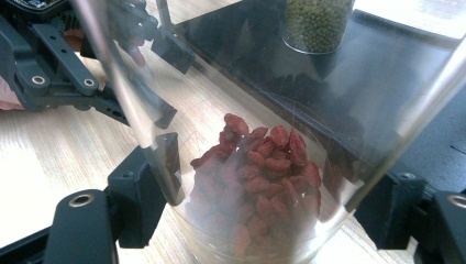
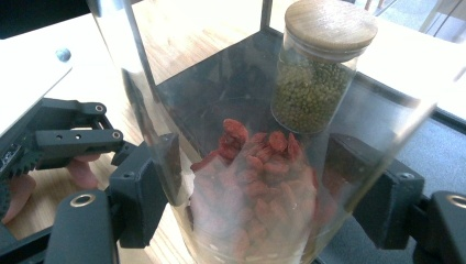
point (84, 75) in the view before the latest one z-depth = 12.8 cm
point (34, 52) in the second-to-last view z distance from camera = 11.9 cm
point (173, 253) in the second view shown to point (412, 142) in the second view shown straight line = 21.5 cm
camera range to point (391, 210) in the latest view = 6.9 cm
